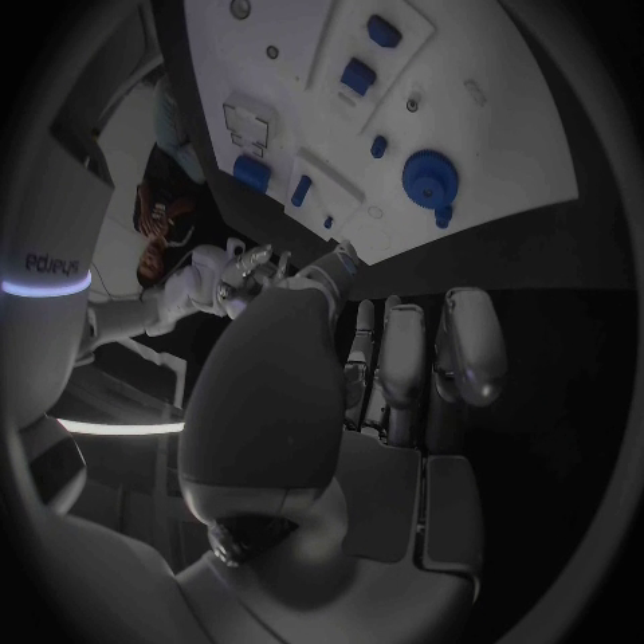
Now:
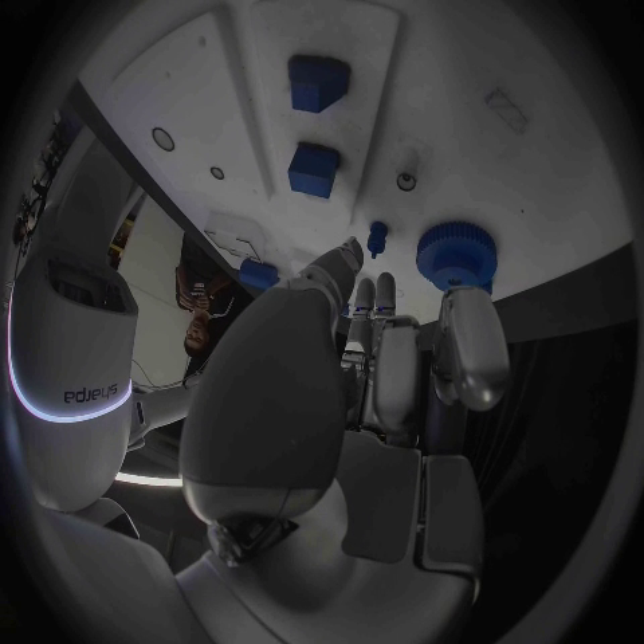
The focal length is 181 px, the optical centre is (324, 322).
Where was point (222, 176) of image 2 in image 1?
[275, 56]
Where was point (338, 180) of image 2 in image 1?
[368, 92]
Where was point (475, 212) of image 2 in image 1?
[448, 146]
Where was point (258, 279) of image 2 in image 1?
[252, 174]
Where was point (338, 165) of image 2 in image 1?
[372, 82]
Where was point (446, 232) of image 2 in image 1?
[427, 153]
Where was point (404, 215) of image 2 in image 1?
[401, 135]
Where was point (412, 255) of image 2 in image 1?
[400, 171]
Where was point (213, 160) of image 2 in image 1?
[277, 41]
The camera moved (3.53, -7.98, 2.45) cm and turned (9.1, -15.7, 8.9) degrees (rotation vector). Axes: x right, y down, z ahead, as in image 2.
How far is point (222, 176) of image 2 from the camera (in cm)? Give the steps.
In image 1: (275, 56)
Lens distortion: too large to triangulate
Depth ~ 10.7 cm
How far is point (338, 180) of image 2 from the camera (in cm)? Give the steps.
In image 1: (368, 92)
Lens distortion: too large to triangulate
Depth ~ 9.1 cm
